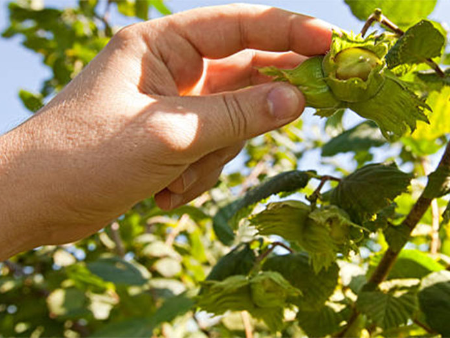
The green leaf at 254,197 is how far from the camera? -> Roughly 45.9 centimetres.
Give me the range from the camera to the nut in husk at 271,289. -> About 44.6 centimetres from the camera.
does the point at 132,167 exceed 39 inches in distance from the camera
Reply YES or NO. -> NO
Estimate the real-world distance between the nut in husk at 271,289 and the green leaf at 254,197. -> About 4.9 centimetres, straight-line.
